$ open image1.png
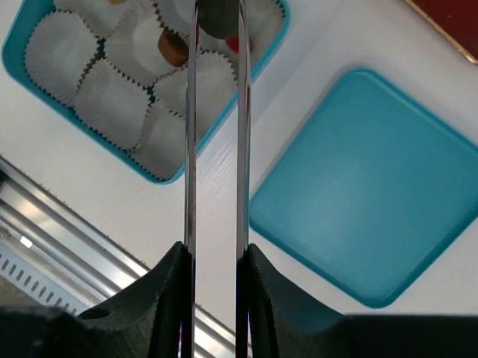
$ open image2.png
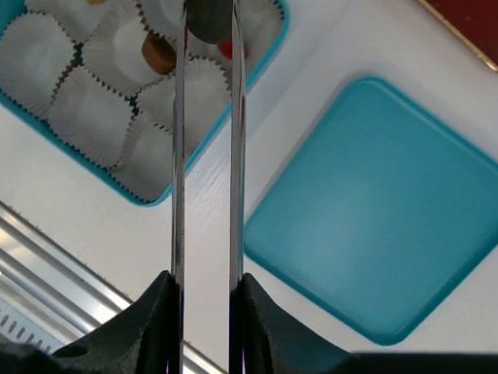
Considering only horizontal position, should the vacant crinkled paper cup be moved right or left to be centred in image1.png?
Right.
